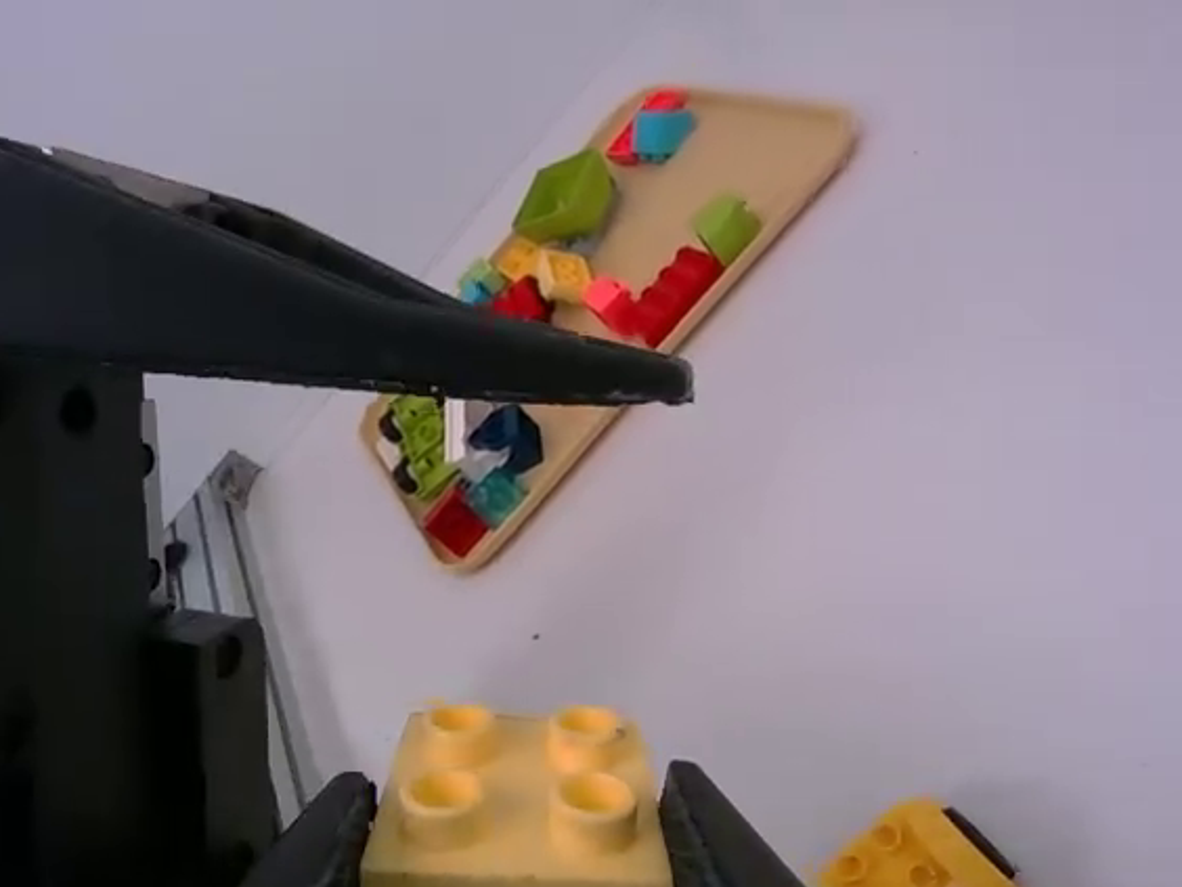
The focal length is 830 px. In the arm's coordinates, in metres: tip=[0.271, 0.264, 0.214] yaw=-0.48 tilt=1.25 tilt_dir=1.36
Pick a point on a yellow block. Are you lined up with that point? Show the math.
Yellow block: at (516, 839)
Where the gripper would land if lowered straight down: (520, 814)
Offset right in the image: about 0.005 m
Offset up in the image: about -0.005 m
Image right, in the arm's axes = (cos(yaw), sin(yaw)) = (cos(-0.48), sin(-0.48)) = (0.887, -0.462)
Image up, in the arm's axes = (-sin(yaw), cos(yaw)) = (0.462, 0.887)
Move = offset right * image right + offset up * image up = 0.005 * (0.887, -0.462) + (-0.005) * (0.462, 0.887) = (0.002, -0.007) m
Target = tip + move = (0.271, 0.264) + (0.002, -0.007) = (0.273, 0.257) m
Length of the move = sqrt(0.002^2 + (-0.007)^2) = 0.007 m
Lined up (within 0.02 m)? 0.007 < 0.02, so yes
